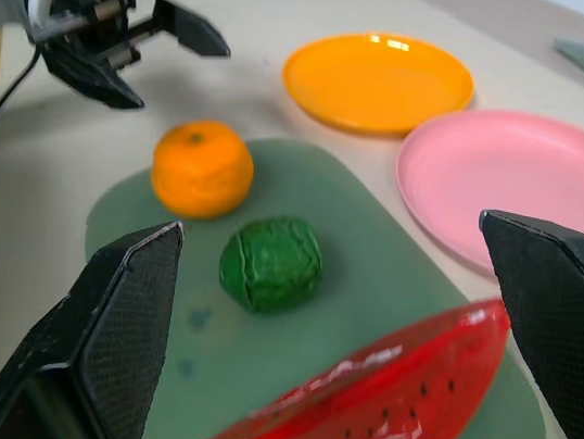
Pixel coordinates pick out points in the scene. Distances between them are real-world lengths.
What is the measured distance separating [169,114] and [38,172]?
12.7 centimetres

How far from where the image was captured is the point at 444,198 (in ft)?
1.095

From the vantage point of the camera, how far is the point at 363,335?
0.252 meters

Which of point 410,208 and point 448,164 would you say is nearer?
point 410,208

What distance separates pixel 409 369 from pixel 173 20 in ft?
0.905

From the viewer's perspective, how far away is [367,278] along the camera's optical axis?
0.920 ft

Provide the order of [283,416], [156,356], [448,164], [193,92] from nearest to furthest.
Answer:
[156,356]
[283,416]
[448,164]
[193,92]

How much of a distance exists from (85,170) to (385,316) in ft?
0.867

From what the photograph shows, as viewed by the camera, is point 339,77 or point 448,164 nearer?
point 448,164

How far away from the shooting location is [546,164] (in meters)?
0.363

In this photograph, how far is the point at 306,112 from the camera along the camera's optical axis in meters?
0.410

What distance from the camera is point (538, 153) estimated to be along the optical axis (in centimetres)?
37.2

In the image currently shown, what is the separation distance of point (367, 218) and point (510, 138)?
0.172 metres

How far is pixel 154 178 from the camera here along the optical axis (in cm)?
29.1

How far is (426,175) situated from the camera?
1.152ft

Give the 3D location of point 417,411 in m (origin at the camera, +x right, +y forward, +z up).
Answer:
(0.048, 0.165, -0.073)

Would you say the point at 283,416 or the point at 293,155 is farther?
the point at 293,155

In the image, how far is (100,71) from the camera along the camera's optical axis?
0.259 m

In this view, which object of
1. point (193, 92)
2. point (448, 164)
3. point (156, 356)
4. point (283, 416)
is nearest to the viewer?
point (156, 356)

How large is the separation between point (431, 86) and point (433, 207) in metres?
0.193

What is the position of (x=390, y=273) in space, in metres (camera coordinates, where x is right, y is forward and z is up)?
(0.065, 0.284, -0.035)

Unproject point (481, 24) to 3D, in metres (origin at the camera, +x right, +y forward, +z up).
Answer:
(0.264, 0.587, 0.272)

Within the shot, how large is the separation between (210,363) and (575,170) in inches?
12.93
